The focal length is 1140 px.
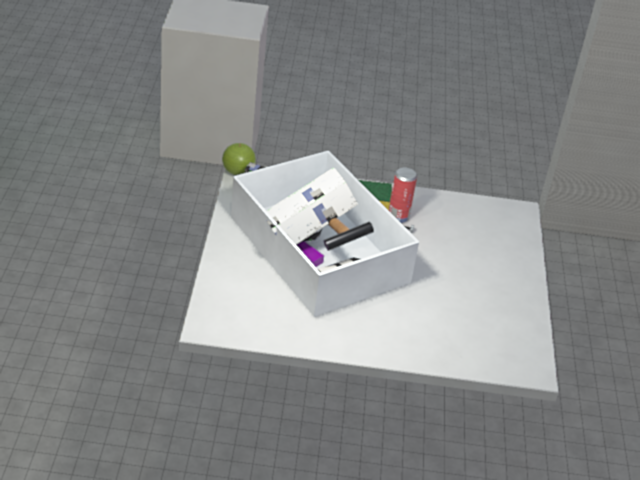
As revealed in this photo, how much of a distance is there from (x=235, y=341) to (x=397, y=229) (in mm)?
460

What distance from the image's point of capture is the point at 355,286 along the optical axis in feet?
8.124

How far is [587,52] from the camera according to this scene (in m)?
3.548

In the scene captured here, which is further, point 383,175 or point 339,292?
point 383,175

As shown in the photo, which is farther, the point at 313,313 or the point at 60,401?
the point at 60,401

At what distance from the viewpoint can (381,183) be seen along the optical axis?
9.198 ft

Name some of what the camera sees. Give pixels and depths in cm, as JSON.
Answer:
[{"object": "can", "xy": [403, 194], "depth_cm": 268.5}]

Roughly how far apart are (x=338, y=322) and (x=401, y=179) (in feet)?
1.347

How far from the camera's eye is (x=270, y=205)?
274.0 cm

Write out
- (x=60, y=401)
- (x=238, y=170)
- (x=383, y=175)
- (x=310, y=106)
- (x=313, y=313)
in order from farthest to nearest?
1. (x=310, y=106)
2. (x=383, y=175)
3. (x=60, y=401)
4. (x=238, y=170)
5. (x=313, y=313)

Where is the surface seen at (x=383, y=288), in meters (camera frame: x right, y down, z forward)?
(0.142, 0.108, 2.536)

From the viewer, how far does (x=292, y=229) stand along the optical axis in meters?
2.518

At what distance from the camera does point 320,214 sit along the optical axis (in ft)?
8.280

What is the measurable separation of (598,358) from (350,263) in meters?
1.370

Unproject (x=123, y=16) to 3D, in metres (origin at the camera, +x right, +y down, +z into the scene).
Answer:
(-0.837, -0.952, 4.838)

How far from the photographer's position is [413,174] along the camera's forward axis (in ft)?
8.783

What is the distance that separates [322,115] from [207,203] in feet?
2.395

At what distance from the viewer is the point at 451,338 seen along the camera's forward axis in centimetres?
245.1
